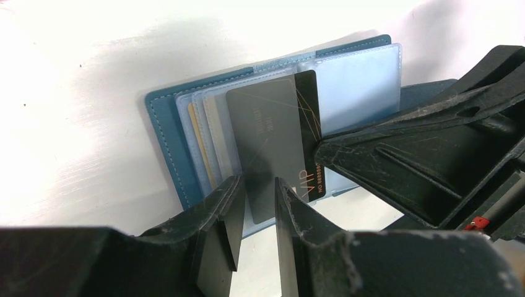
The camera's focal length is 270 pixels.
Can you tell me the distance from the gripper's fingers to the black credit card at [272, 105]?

About 43 mm

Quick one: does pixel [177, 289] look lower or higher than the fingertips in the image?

Lower

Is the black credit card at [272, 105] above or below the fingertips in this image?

Above

